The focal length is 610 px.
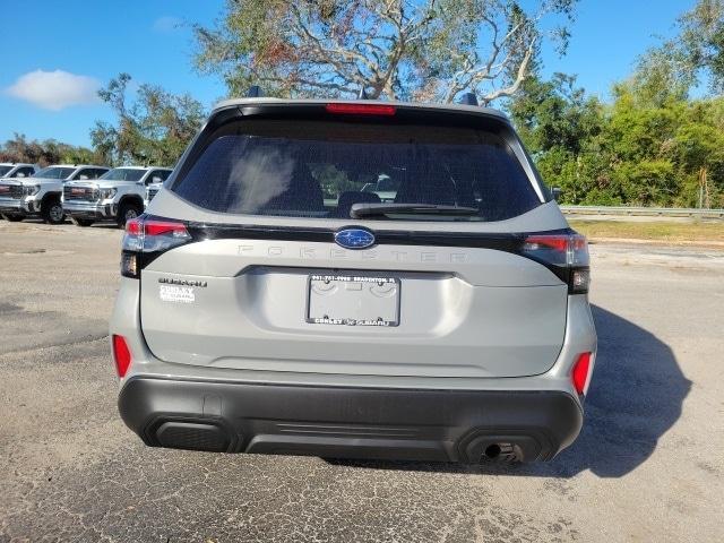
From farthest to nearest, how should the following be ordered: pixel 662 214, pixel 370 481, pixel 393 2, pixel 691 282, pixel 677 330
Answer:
pixel 662 214 → pixel 393 2 → pixel 691 282 → pixel 677 330 → pixel 370 481

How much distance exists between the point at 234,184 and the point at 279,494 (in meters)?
1.50

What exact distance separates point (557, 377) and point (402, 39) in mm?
21427

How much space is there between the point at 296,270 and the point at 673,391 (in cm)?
366

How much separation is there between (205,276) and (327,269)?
0.49m

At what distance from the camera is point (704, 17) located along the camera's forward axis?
22.2 m

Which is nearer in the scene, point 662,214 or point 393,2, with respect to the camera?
point 393,2

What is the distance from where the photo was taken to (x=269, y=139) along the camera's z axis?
8.87 feet

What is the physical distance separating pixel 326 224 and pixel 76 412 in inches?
99.1

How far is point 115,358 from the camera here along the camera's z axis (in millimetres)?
2604

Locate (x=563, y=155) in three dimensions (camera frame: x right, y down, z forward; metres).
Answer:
(14.09, -8.09, 42.53)

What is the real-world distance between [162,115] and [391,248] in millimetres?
52616

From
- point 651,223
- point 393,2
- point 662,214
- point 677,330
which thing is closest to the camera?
point 677,330

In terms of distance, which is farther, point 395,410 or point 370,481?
point 370,481

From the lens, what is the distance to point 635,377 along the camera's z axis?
505 cm

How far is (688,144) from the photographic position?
41531 mm

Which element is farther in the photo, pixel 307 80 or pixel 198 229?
pixel 307 80

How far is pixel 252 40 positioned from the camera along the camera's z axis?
72.9ft

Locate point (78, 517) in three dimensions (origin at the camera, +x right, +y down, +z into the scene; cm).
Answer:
(-125, 109, 270)

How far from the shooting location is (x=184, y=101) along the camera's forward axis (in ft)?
167

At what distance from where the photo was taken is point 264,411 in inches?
94.5

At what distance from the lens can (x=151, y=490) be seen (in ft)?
9.70

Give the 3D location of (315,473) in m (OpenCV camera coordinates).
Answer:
(-0.25, 1.06, 3.19)
